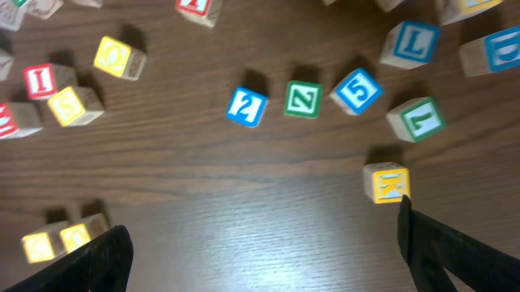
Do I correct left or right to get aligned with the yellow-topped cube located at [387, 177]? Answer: right
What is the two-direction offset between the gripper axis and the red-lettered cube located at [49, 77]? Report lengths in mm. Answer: left: 202 and up: 26
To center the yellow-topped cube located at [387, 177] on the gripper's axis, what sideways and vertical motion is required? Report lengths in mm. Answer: right: 115 and down: 53
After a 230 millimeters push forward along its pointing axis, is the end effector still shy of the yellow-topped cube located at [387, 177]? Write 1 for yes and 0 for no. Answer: 0
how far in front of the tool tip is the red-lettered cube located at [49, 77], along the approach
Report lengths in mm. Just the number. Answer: 184
